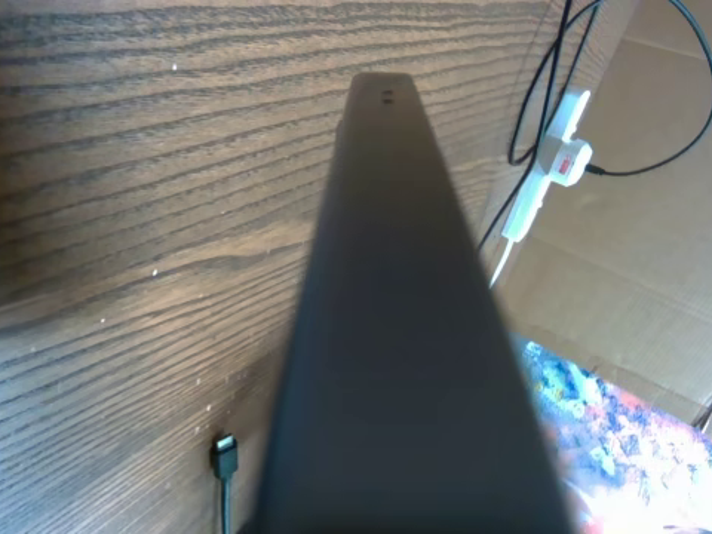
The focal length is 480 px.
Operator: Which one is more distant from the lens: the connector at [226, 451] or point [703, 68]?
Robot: Point [703, 68].
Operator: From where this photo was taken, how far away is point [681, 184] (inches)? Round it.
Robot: Roughly 33 inches.
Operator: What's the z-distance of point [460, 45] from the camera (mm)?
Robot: Roughly 254 millimetres.
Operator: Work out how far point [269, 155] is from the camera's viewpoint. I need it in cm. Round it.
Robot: Roughly 16 centimetres.
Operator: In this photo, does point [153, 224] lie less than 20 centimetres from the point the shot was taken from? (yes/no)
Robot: Yes.
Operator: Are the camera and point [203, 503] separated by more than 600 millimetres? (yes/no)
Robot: No.
